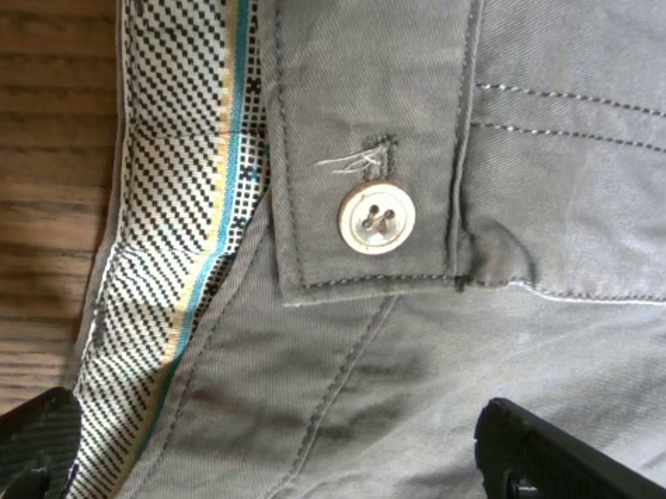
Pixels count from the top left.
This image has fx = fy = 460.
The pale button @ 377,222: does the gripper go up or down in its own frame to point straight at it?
up
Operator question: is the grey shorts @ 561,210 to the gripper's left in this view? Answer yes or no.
No
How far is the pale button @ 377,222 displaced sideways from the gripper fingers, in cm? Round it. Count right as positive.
2
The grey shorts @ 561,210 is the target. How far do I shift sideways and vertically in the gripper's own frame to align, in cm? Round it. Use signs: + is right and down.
[7, -3]
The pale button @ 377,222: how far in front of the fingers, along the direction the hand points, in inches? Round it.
1
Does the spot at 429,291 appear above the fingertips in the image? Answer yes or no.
Yes
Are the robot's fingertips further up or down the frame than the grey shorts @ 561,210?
Down
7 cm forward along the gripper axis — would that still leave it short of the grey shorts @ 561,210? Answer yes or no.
No
